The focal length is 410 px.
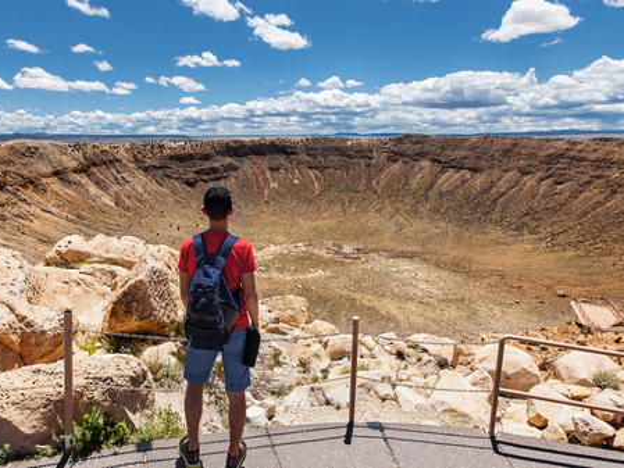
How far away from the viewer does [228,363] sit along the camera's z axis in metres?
3.58

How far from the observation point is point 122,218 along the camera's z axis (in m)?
38.0

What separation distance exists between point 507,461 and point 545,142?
55.3m

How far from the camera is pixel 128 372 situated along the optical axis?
15.7 ft

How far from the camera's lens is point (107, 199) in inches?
1577

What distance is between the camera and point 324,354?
10.1 meters

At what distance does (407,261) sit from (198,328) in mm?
31927

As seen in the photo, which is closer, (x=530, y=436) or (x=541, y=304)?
(x=530, y=436)

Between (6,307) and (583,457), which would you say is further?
(6,307)

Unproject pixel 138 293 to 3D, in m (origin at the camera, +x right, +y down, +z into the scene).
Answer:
(-3.55, 1.22, 8.11)

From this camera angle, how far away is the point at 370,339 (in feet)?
43.4

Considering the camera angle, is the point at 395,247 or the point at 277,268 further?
the point at 395,247

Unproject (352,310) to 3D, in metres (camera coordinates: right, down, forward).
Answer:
(2.19, 4.22, 22.80)

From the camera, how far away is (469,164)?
5437 cm

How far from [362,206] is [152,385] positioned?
47799mm

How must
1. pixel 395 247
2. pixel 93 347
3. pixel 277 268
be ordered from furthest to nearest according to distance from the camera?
pixel 395 247
pixel 277 268
pixel 93 347

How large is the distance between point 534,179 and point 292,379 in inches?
1889

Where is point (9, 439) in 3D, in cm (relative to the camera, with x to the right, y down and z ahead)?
(-300, 203, 385)

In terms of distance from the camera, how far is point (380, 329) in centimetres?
2016

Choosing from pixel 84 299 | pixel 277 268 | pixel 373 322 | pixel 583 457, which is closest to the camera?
pixel 583 457

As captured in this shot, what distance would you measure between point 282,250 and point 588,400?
31.1m

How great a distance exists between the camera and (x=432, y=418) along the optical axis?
5.38 m

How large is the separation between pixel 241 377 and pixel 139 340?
5598 mm
